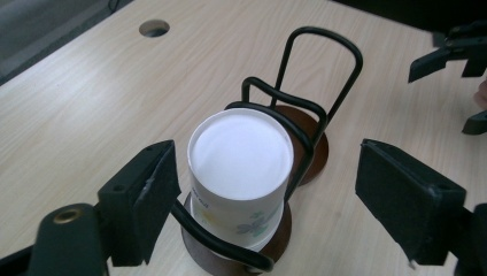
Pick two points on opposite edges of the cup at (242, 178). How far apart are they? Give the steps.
Actual size ≈ 5.1 cm
Opposite edges: (190, 167), (286, 187)
Apparent size = √((286 - 190)² + (187 - 167)²) = 98 px
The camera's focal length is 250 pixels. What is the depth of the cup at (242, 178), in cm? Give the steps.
Distance from the camera = focal length × actual size / apparent size = 250 × 5.1 / 98 = 13.0 cm
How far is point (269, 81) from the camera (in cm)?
35.6
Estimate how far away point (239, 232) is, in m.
0.150
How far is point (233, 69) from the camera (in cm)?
36.5
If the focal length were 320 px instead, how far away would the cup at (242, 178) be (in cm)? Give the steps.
Distance from the camera = focal length × actual size / apparent size = 320 × 5.1 / 98 = 16.7 cm
